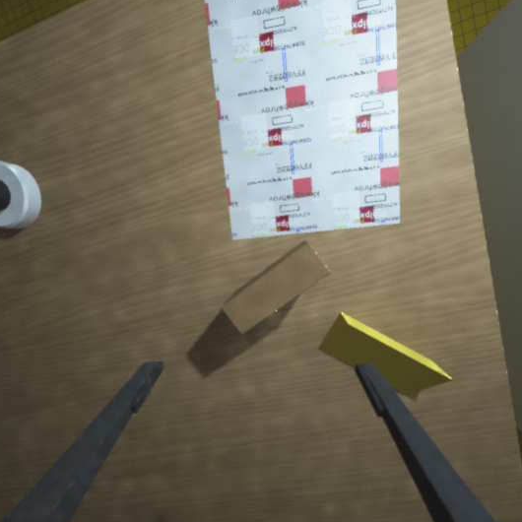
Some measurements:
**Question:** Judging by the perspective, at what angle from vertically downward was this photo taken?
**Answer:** 9 deg

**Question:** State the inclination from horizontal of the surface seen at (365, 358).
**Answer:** 37 deg

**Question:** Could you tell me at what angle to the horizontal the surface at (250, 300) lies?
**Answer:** 0 deg

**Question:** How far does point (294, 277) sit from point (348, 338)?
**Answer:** 11.7 cm

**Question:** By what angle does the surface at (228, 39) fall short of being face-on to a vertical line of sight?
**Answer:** 0 deg

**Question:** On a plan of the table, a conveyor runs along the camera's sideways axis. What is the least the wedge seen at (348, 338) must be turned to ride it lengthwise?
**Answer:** 27 deg

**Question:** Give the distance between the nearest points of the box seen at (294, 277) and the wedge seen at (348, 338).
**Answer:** 6.8 cm

